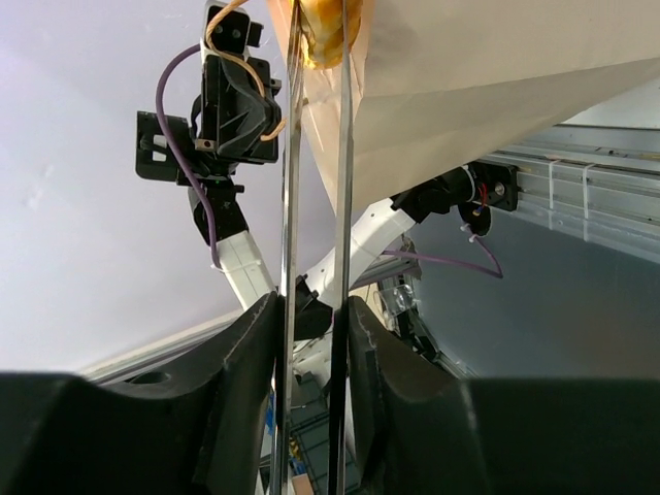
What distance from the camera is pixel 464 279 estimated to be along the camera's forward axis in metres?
0.820

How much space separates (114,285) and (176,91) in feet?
1.345

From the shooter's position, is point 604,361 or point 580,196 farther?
point 604,361

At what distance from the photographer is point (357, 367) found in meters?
0.104

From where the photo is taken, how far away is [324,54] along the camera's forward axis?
0.195 meters

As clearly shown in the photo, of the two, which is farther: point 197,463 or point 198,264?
point 198,264

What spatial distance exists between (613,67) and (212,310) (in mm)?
835

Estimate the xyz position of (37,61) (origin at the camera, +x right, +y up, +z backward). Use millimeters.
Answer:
(-494, 325, -674)

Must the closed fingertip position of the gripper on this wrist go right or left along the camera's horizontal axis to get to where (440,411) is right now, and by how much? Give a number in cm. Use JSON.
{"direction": "right", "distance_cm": 1.8}

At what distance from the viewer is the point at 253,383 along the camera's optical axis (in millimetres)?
103

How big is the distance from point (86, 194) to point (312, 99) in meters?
0.657

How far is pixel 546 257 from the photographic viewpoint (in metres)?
0.572

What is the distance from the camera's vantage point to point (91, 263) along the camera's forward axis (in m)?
0.801

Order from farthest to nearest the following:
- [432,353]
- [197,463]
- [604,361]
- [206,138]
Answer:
1. [432,353]
2. [604,361]
3. [206,138]
4. [197,463]

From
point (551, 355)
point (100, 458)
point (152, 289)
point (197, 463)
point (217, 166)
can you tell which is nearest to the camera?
point (100, 458)

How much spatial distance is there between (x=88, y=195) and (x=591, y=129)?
81.5 cm

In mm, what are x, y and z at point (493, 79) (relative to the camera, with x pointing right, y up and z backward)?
(102, 109, -251)

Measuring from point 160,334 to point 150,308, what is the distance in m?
0.068

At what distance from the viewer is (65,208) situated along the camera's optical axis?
0.756 m

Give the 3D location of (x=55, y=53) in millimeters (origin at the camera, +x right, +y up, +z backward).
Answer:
(-468, 341, -679)

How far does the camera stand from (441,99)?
0.823 feet

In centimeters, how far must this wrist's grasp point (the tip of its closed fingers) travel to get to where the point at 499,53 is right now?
20.0

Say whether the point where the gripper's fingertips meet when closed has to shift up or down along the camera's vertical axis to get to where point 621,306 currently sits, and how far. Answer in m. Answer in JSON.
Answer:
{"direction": "down", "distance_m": 0.047}

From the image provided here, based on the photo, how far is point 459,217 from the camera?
75.5cm

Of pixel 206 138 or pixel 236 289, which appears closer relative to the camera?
pixel 206 138

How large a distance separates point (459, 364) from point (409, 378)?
990 millimetres

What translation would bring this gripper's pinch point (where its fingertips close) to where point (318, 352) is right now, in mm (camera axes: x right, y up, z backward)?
(-15, -159, -572)
